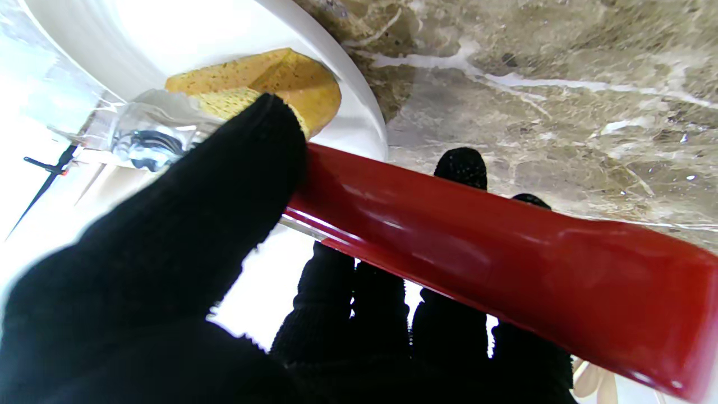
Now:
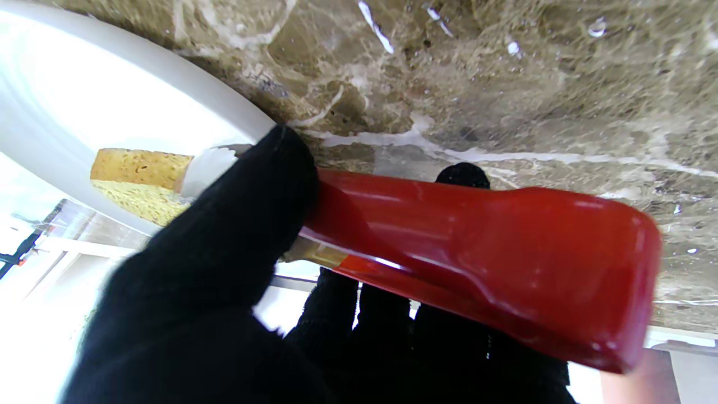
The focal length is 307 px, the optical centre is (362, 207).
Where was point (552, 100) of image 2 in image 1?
[590, 31]
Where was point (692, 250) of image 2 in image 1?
[691, 177]
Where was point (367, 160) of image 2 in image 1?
[411, 82]
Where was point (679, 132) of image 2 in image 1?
[697, 67]
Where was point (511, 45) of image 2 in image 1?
out of view
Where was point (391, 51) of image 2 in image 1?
out of view
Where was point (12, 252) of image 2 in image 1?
[54, 163]
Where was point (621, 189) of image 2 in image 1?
[638, 117]
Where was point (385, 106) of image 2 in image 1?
[437, 30]
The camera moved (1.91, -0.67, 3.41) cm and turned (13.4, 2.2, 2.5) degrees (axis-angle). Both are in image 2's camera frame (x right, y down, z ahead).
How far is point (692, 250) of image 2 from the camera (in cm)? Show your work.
In image 1: (691, 177)
Lens distortion: too large to triangulate
Depth ≈ 18.1 cm
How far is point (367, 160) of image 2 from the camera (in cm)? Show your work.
In image 1: (411, 82)
Lens distortion: small
Corrected for the turn = (411, 82) rotated by (-13.4, -2.2, -2.5) degrees = (393, 159)
Disparity in x = 393 − 367 = 26 px
Pixels from centre = 393 − 362 = 31 px
Depth = (focal length × move right − pixels from centre × move ahead) ÷ disparity = (307 × 1.91 − 31 × 3.41) ÷ 26 = (586.37 − 105.71) ÷ 26 = 480.66 ÷ 26 = 18.5 cm
